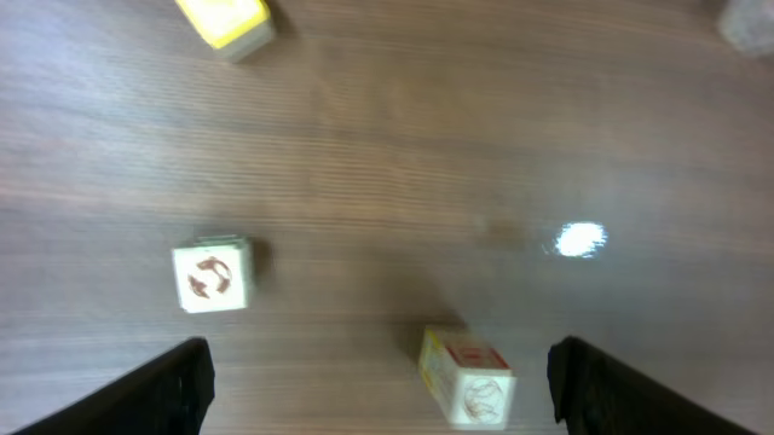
Input: If the end effector travels 54 millimeters straight along where it's pointed, does it stop short of the pale wooden cube seen at <213, 261>?
Output: Yep.
Input: How far to the side of the end effector does the pale wooden cube seen at <213, 261> lie? A rough figure will do.
Output: Left: 82 millimeters.
